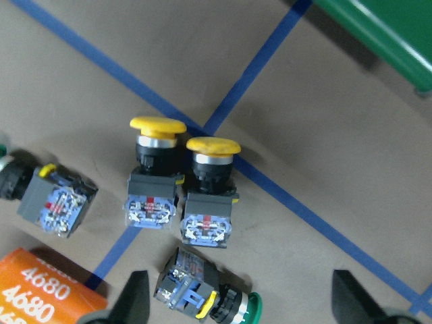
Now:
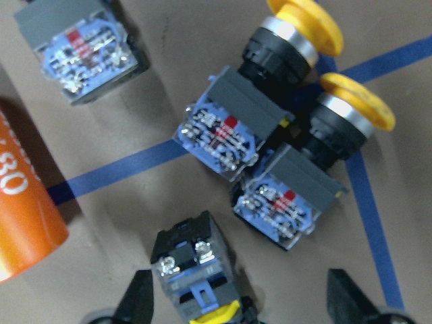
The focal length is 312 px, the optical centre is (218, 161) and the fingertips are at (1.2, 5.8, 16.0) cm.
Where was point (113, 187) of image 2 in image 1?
[119, 262]
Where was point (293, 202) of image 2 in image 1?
[211, 220]
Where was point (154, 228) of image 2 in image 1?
[155, 273]
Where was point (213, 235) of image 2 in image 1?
[181, 262]
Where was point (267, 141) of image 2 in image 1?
[176, 197]
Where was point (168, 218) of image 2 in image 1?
[159, 264]
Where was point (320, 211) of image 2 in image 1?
[228, 217]
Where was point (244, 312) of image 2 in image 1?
[225, 294]
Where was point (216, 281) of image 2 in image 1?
[195, 286]
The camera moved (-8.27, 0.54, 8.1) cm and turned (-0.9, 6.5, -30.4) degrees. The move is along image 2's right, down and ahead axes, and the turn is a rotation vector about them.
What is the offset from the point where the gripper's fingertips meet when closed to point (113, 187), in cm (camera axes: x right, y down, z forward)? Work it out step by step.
Match in image 1: (119, 262)
Lens distortion: small
With the camera's turn undone = (119, 262) rotated by (0.9, -6.5, 30.4) degrees = (41, 186)
Parallax in x = 41 - 113 = -72 px
Pixels from centre = 41 - 218 = -177 px
Depth = (focal length · move right - pixels from centre · move ahead) / parallax = (312 · (-8.27) - (-177) · 8.1) / (-72) = (-2580.24 - (-1433.7)) / (-72) = -1146.54 / (-72) = 15.9 cm
Right of the camera = (x - centre x) · depth / focal length = (113 - 218) · 15.9 / 312 = -5.4 cm
Down from the camera = (y - centre y) · depth / focal length = (187 - 161) · 15.9 / 312 = 1.3 cm
From the fingertips = (right, down, depth) - fingertips = (-5.4, 1.3, 15.9) - (1.2, 5.8, 16.0) = (-6.6, -4.5, -0.1) cm
Would the fingertips close on that exact spot? no
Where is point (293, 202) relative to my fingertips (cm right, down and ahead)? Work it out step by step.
Match in image 1: (211, 220)
Lens distortion: small
With the camera's turn undone = (211, 220) rotated by (0.9, -6.5, 30.4) degrees = (149, 195)
Parallax in x = 149 - 293 = -144 px
Pixels from centre = 149 - 218 = -69 px
Depth = (focal length · move right - pixels from centre · move ahead) / parallax = (312 · (-8.27) - (-69) · 8.1) / (-144) = (-2580.24 - (-558.9)) / (-144) = -2021.34 / (-144) = 14.0 cm
Right of the camera = (x - centre x) · depth / focal length = (293 - 218) · 14.0 / 312 = 3.4 cm
Down from the camera = (y - centre y) · depth / focal length = (202 - 161) · 14.0 / 312 = 1.8 cm
From the fingertips = (right, down, depth) - fingertips = (3.4, 1.8, 14.0) - (1.2, 5.8, 16.0) = (2.2, -4.0, -2.0) cm
Would the fingertips close on that exact spot? no
